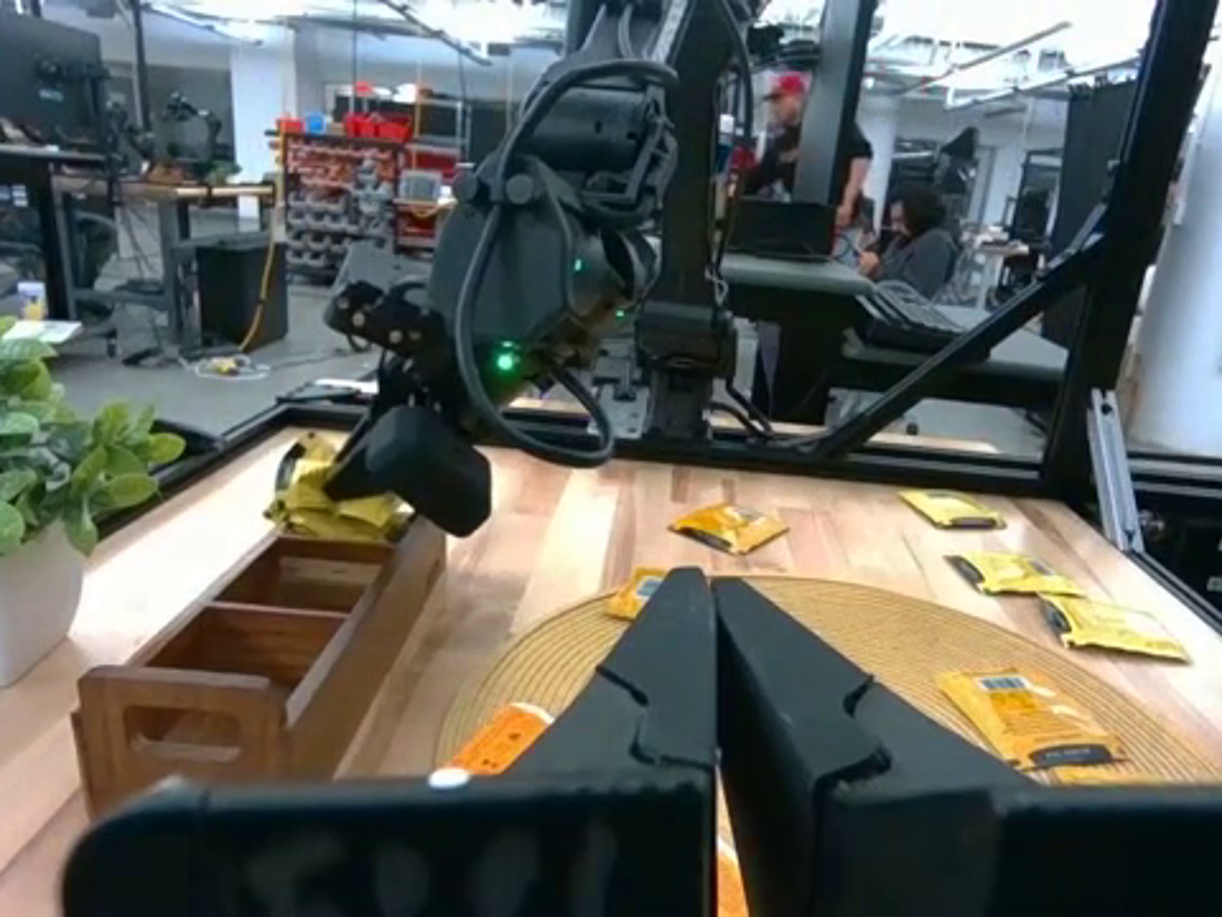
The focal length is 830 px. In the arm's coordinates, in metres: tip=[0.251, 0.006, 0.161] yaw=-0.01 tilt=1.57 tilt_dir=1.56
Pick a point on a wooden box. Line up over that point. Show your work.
Wooden box: at (238, 699)
Going straight down, the gripper lands: below the picture
Gap right in the picture ≈ -0.148 m
Gap up in the picture ≈ 0.156 m
Picture right, in the arm's axes = (cos(yaw), sin(yaw)) = (cos(-0.01), sin(-0.01)) = (1.000, -0.010)
Picture up, in the arm's axes = (-sin(yaw), cos(yaw)) = (0.010, 1.000)
Move = gap right · picture right + gap up · picture up = -0.148 · (1.000, -0.010) + 0.156 · (0.010, 1.000) = (-0.146, 0.157) m
New position = tip + move = (0.251, 0.006) + (-0.146, 0.157) = (0.105, 0.163) m
Distance to move = √((-0.146)² + 0.157²) = 0.214 m
Lined up to begin with (within 0.02 m)? 0.214 ≥ 0.02, so no
